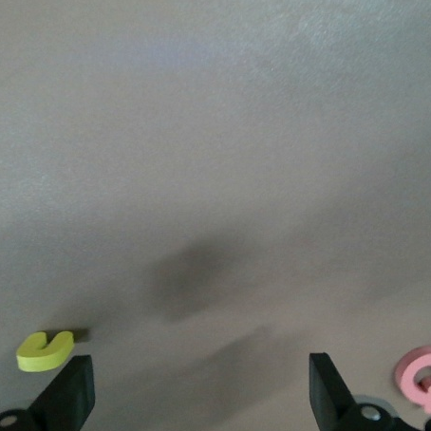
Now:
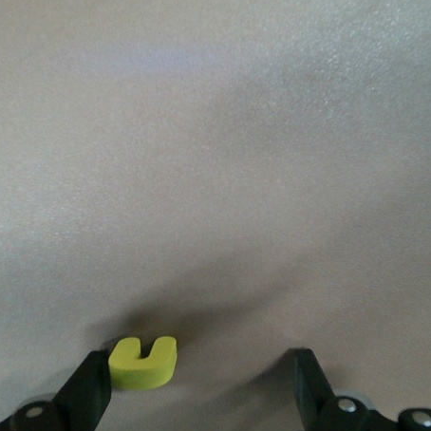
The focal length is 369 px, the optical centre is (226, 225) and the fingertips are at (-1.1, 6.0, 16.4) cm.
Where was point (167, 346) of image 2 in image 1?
[63, 339]
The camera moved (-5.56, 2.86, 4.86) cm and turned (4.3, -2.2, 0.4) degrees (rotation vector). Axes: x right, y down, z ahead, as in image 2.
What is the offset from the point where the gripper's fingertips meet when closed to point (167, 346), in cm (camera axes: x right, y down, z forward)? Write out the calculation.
Same point in image 1: (63, 339)
Lens distortion: small
Corrected for the turn = (63, 339) rotated by (-4.3, 2.2, -0.4) degrees = (77, 369)
Shift in x = 77 − 167 = -90 px
Pixels from centre = 77 − 226 = -149 px
Depth = (focal length × move right − pixels from centre × move ahead) ÷ shift = (369 × (-5.56) − (-149) × 4.86) ÷ (-90) = (-2051.64 − (-724.14)) ÷ (-90) = -1327.5 ÷ (-90) = 14.8 cm
Right of the camera = (x − centre x) × depth ÷ focal length = (167 − 226) × 14.8 ÷ 369 = -2.4 cm
Down from the camera = (y − centre y) × depth ÷ focal length = (346 − 225) × 14.8 ÷ 369 = 4.9 cm
From the fingertips = (right, down, depth) − fingertips = (-2.4, 4.9, 14.8) − (-1.1, 6.0, 16.4) = (-1.3, -1.1, -1.6) cm
Between the fingers? maybe
